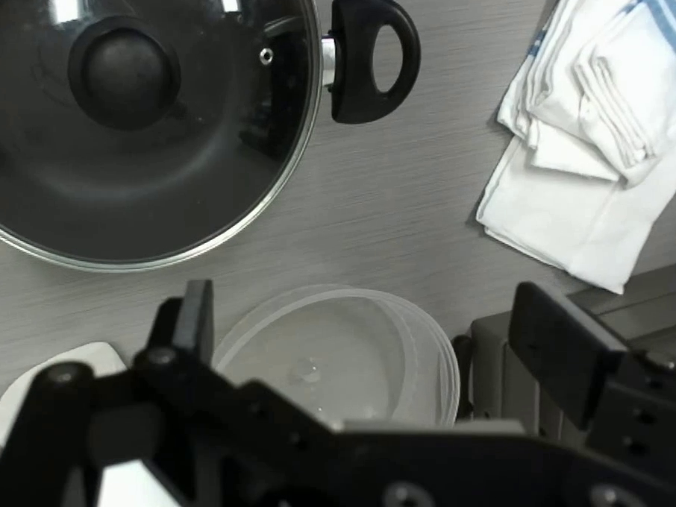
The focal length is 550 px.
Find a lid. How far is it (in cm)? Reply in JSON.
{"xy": [105, 92], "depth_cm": 27.4}
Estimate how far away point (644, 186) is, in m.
0.554
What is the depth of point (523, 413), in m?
0.520
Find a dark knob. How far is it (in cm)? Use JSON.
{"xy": [122, 65], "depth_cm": 27.1}
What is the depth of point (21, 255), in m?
0.438
